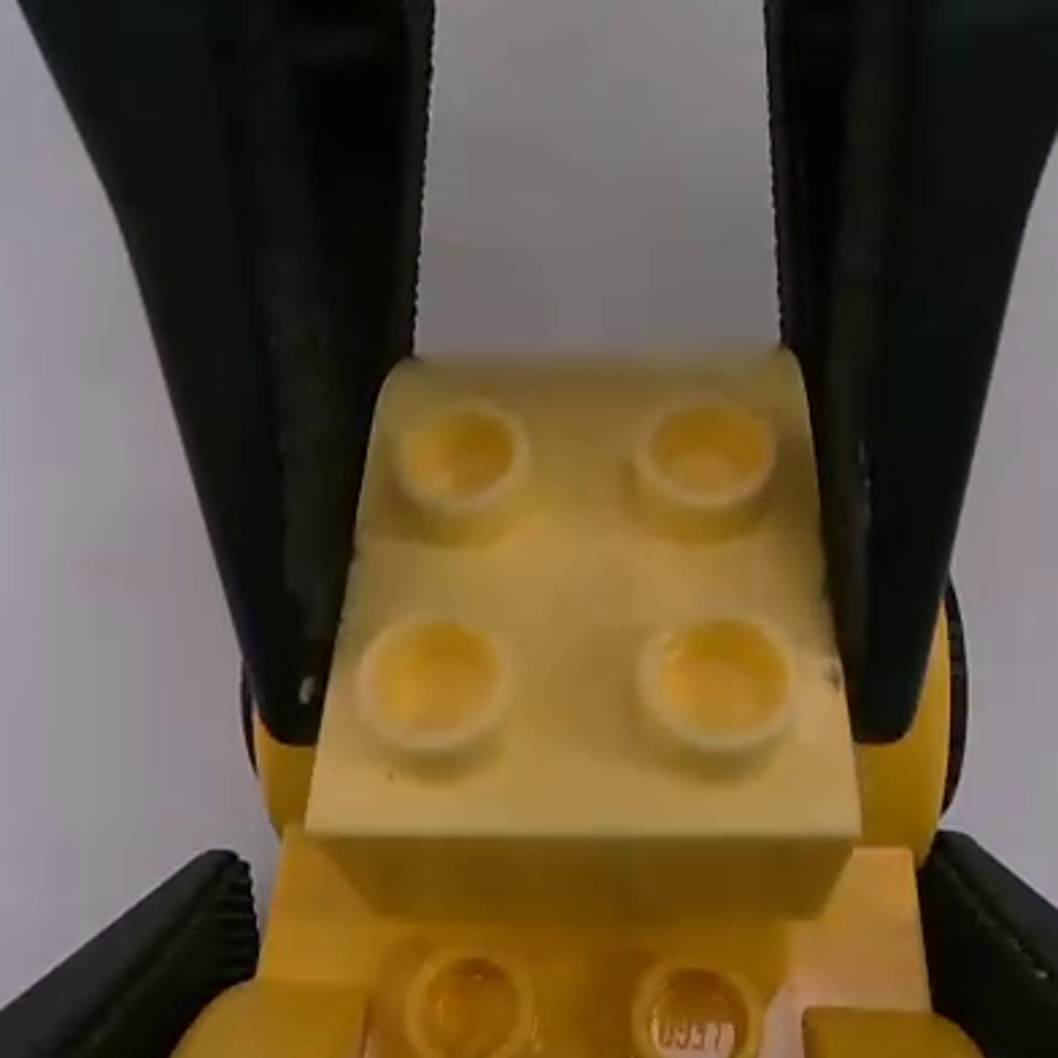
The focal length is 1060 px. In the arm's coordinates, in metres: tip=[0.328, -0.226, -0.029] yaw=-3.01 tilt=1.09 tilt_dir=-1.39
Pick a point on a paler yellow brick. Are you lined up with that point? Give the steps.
Paler yellow brick: at (592, 673)
Going straight down, the gripper lands at: (579, 902)
Offset right in the picture ≈ 0.004 m
Offset up in the picture ≈ 0.007 m
Picture right, in the arm's axes = (cos(yaw), sin(yaw)) = (cos(-3.01), sin(-3.01)) = (-0.991, -0.131)
Picture up, in the arm's axes = (-sin(yaw), cos(yaw)) = (0.131, -0.991)
Move = offset right × picture right + offset up × picture up = 0.004 × (-0.991, -0.131) + 0.007 × (0.131, -0.991) = (-0.003, -0.007) m
Goal = tip + move = (0.328, -0.226) + (-0.003, -0.007) = (0.325, -0.233) m
Distance to move = √((-0.003)² + (-0.007)²) = 0.008 m
Lined up (within 0.02 m)? 0.008 < 0.02, so yes
